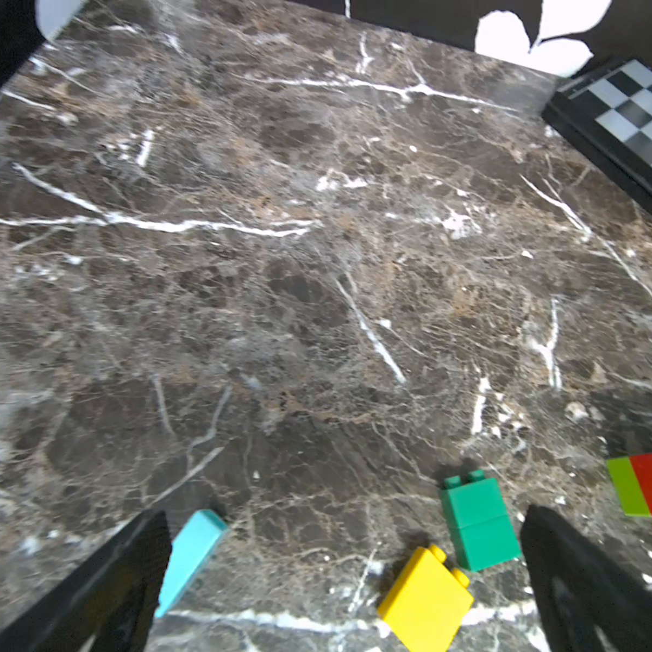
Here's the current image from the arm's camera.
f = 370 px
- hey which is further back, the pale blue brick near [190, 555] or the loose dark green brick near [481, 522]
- The loose dark green brick
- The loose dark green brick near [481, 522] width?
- About 3.5 cm
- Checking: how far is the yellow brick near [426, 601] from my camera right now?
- About 18.5 cm
